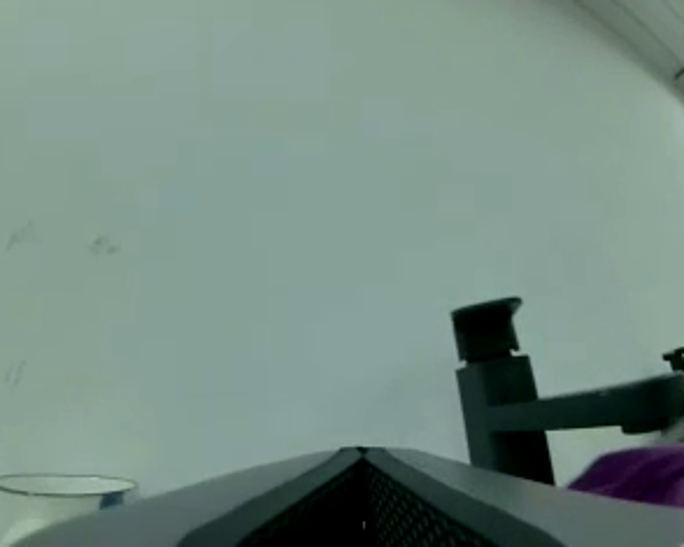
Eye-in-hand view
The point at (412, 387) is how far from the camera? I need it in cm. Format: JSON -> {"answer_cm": 25.8}
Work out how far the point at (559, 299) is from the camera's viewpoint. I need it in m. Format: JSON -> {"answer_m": 0.357}
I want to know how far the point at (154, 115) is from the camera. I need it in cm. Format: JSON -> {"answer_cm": 28.8}
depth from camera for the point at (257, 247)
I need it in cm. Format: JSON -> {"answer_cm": 26.7}
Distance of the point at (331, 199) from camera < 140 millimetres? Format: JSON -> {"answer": false}
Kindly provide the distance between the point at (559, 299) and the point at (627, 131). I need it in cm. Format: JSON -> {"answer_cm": 77.0}
